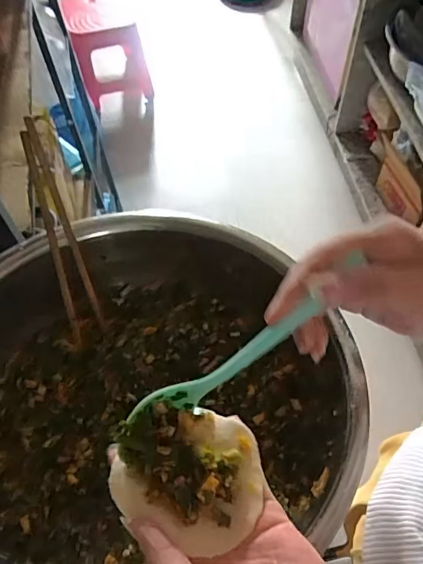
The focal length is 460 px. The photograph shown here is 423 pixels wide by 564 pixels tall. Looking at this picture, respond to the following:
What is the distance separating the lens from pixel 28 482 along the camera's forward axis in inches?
14.96

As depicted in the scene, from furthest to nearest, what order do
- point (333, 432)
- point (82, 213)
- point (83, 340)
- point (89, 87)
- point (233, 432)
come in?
point (89, 87)
point (82, 213)
point (83, 340)
point (333, 432)
point (233, 432)

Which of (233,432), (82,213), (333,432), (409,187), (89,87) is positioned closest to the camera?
(233,432)

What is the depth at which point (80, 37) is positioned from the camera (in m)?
1.852

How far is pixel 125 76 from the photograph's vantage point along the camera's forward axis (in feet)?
6.762

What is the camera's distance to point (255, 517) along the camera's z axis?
0.778 feet

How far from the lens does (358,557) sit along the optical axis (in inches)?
13.02

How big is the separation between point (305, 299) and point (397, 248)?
2.20 inches

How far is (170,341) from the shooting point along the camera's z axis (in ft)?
1.518

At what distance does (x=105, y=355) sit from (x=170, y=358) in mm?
63

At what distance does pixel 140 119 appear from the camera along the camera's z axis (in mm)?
2117

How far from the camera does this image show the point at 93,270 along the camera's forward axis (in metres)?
0.472

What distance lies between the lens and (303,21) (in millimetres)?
2083

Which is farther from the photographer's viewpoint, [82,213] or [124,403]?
[82,213]

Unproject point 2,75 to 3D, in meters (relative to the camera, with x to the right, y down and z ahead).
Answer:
(-0.302, -0.283, 0.787)

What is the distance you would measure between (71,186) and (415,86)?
33.00 inches

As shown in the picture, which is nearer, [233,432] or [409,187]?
[233,432]

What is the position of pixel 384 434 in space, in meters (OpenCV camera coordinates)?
(0.235, 0.211, 0.579)

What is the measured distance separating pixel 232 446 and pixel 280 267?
20.7 cm

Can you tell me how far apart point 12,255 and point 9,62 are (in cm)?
48.7

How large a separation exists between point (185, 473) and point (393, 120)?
5.155 feet

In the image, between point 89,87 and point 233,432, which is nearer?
point 233,432

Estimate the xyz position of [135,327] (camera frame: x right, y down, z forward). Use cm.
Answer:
(-7.4, 5.4, 46.8)
